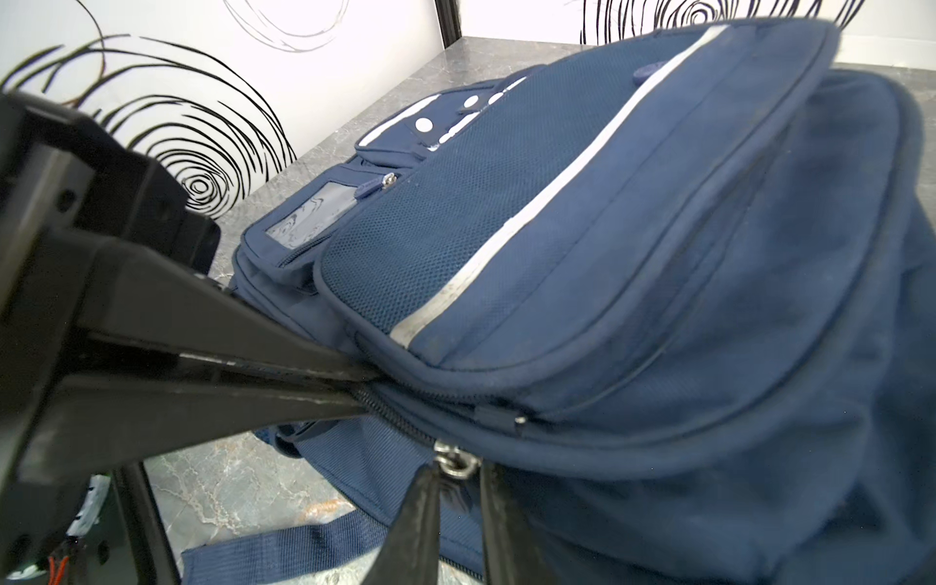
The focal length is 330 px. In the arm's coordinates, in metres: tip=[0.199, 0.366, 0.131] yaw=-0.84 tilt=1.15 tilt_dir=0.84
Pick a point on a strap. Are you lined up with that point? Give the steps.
Strap: at (278, 555)
Where the gripper would land if lowered straight down: (453, 476)
Gap right in the image ≈ -0.142 m
Gap up in the image ≈ -0.013 m
Image right, in the arm's axes = (cos(yaw), sin(yaw)) = (cos(-0.84), sin(-0.84)) = (0.667, -0.745)
Image up, in the arm's axes = (-sin(yaw), cos(yaw)) = (0.745, 0.667)
Move = gap right × image right + gap up × image up = -0.142 × (0.667, -0.745) + (-0.013) × (0.745, 0.667) = (-0.104, 0.097) m
Target = tip + move = (0.199, 0.366) + (-0.104, 0.097) = (0.095, 0.463) m
Distance to move = √((-0.104)² + 0.097²) = 0.142 m
Lined up (within 0.02 m)? 0.142 ≥ 0.02, so no
